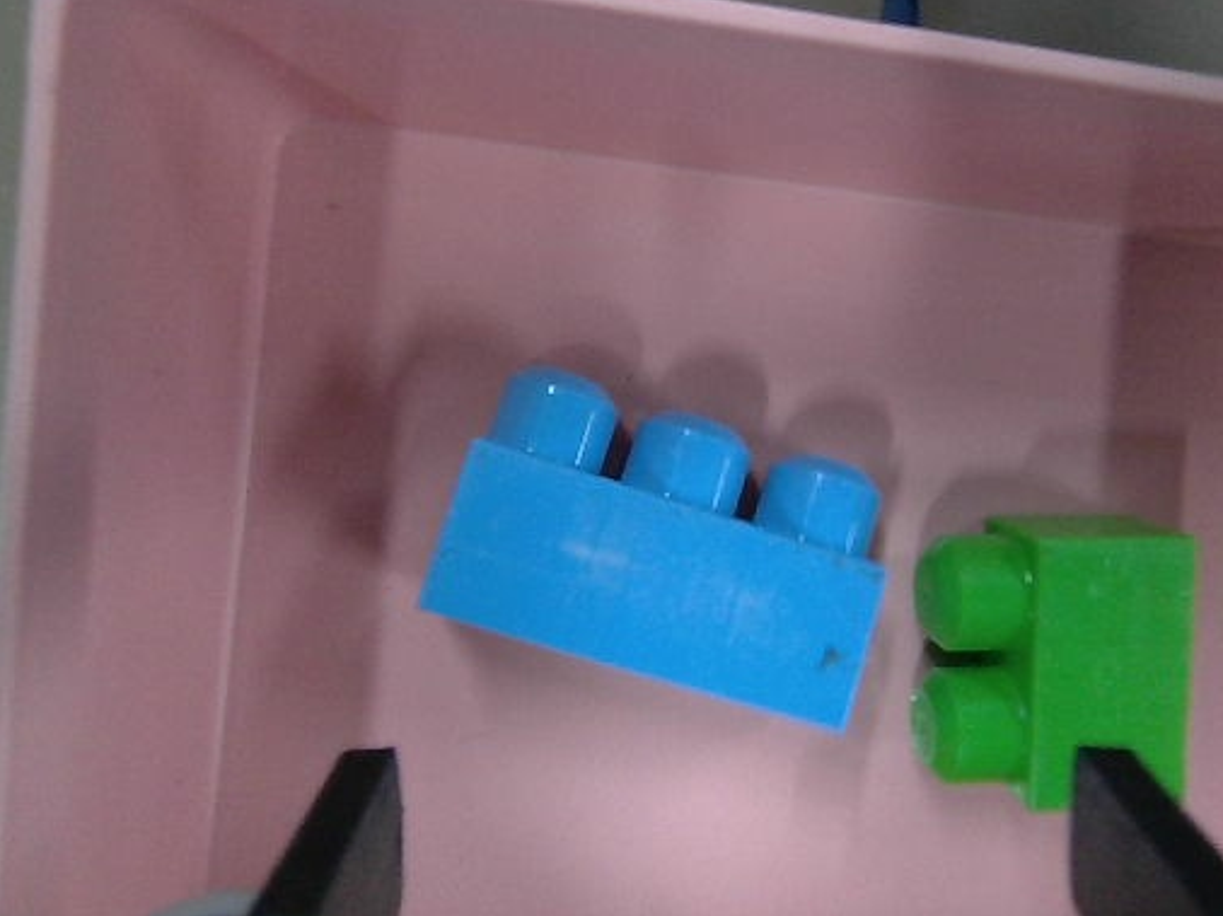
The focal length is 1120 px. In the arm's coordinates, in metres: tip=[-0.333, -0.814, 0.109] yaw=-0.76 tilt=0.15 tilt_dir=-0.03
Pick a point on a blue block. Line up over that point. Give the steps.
Blue block: pixel (634, 574)
Going straight down, the gripper lands at: (679, 625)
Gap right in the picture ≈ -0.009 m
Gap up in the picture ≈ 0.011 m
Picture right, in the arm's axes = (cos(yaw), sin(yaw)) = (cos(-0.76), sin(-0.76)) = (0.725, -0.689)
Picture up, in the arm's axes = (-sin(yaw), cos(yaw)) = (0.689, 0.725)
Move = gap right × picture right + gap up × picture up = -0.009 × (0.725, -0.689) + 0.011 × (0.689, 0.725) = (0.001, 0.014) m
New position = tip + move = (-0.333, -0.814) + (0.001, 0.014) = (-0.332, -0.800) m
Length of the move = √(0.001² + 0.014²) = 0.014 m
Lined up already (within 0.02 m)? 0.014 < 0.02, so yes
